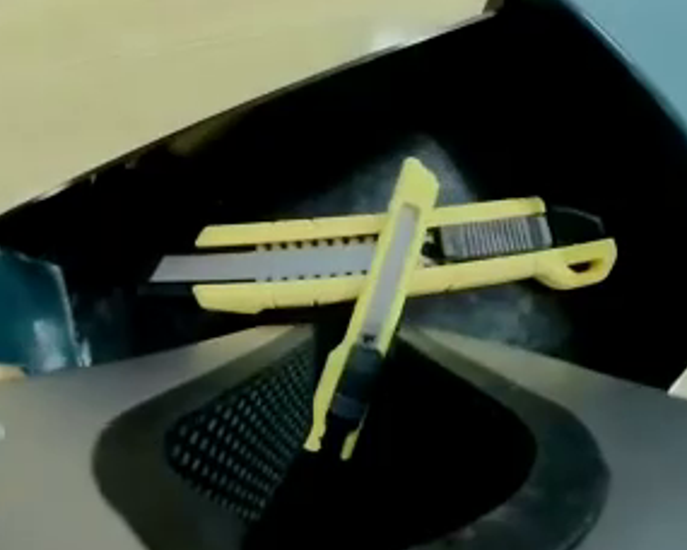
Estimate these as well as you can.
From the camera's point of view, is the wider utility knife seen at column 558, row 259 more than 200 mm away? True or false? False
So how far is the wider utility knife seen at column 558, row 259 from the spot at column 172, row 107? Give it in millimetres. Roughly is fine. 172
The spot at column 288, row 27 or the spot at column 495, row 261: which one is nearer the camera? spot at column 495, row 261
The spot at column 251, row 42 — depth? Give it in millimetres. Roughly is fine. 150
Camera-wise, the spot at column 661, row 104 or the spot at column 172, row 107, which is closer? spot at column 661, row 104
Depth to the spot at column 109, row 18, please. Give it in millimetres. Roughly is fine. 152
